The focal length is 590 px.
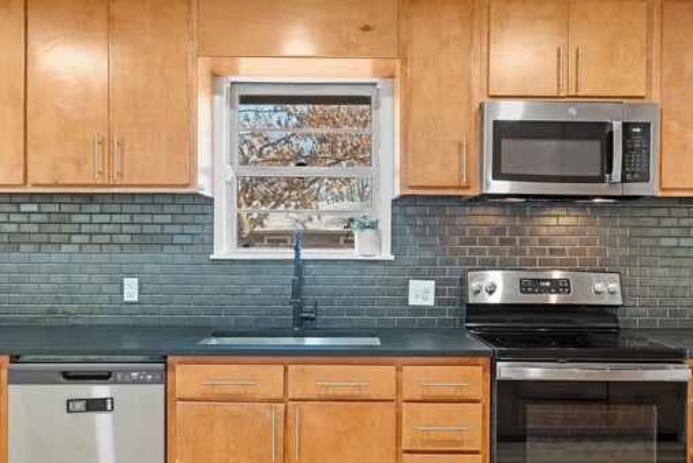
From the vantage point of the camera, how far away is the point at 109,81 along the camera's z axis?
8.10 feet

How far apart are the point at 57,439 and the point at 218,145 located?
1.46 meters

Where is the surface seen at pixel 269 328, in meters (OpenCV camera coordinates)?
(-0.36, 0.45, 2.73)

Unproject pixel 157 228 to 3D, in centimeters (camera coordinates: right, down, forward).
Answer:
(-88, -1, 276)

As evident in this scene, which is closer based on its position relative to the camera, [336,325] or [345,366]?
[345,366]

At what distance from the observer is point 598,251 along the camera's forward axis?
277cm

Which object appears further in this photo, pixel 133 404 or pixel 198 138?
pixel 198 138

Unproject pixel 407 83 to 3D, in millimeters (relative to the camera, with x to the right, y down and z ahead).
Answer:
(254, -615, 2482)

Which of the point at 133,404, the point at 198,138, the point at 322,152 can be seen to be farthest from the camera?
the point at 322,152

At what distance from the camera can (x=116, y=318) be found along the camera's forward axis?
274 cm

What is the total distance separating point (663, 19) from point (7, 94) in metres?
2.75

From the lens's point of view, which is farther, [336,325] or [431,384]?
[336,325]

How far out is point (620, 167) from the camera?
7.82 feet

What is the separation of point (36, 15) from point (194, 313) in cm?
143

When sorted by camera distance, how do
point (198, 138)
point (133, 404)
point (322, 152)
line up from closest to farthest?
point (133, 404) → point (198, 138) → point (322, 152)

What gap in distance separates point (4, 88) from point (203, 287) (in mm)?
1169

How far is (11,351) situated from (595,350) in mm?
2128

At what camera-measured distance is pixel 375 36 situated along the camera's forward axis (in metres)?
2.48

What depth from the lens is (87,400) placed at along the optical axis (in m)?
2.10

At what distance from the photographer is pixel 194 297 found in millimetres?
2752

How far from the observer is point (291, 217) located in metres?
2.93

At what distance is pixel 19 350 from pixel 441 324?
174 cm

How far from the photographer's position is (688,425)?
7.01 feet
